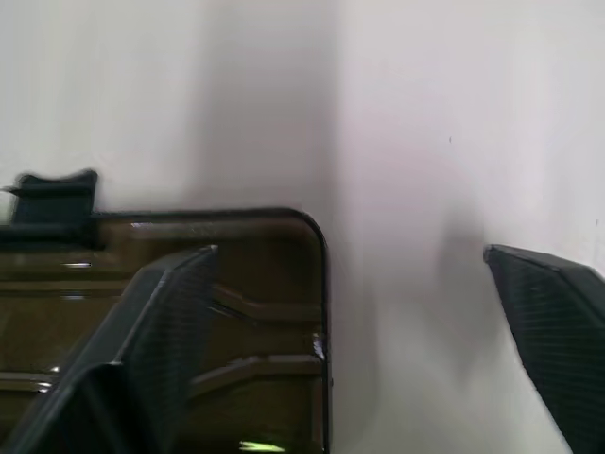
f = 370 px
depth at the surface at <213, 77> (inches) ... 5
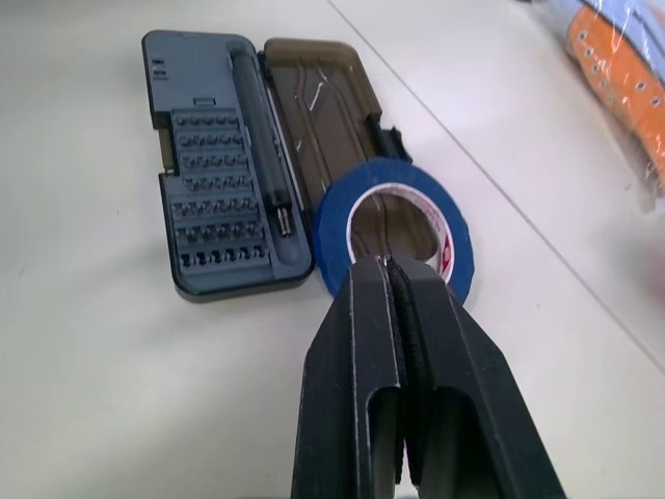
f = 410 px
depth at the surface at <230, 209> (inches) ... 9
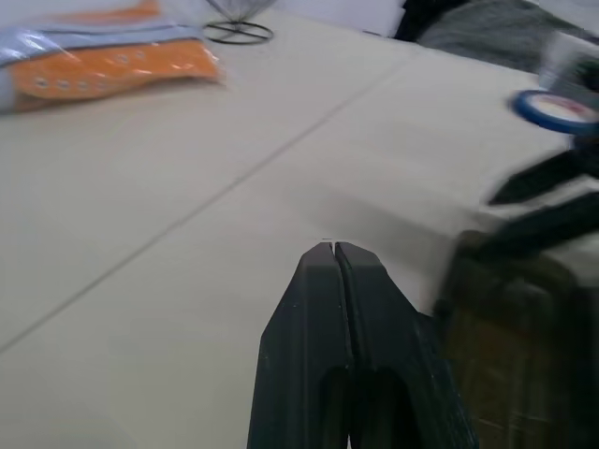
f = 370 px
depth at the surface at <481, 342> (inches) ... 8
